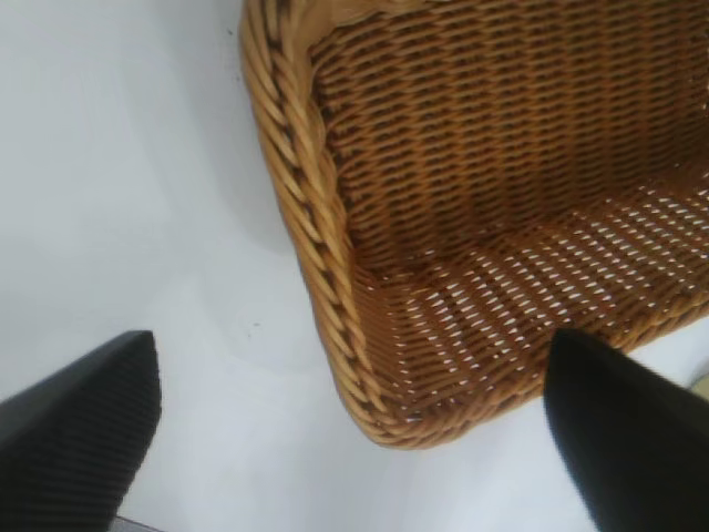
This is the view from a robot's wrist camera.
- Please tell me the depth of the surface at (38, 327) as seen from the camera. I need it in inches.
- 9.9 in
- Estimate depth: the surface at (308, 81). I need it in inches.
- 9.1 in
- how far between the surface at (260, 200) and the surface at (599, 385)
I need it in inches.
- 7.6 in
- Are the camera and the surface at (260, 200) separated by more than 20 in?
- no
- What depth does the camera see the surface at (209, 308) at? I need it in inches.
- 10.9 in
